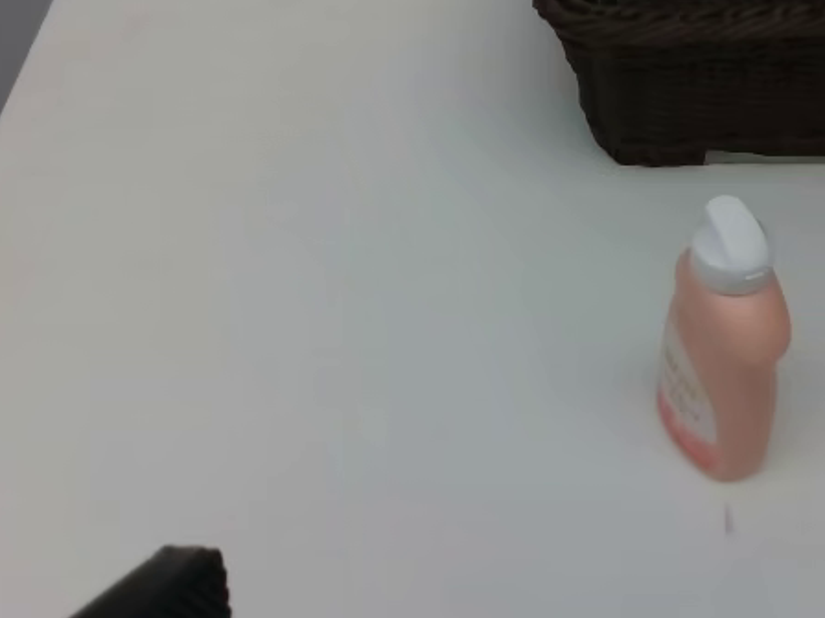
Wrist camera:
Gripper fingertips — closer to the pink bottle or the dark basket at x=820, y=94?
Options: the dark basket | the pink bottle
the pink bottle
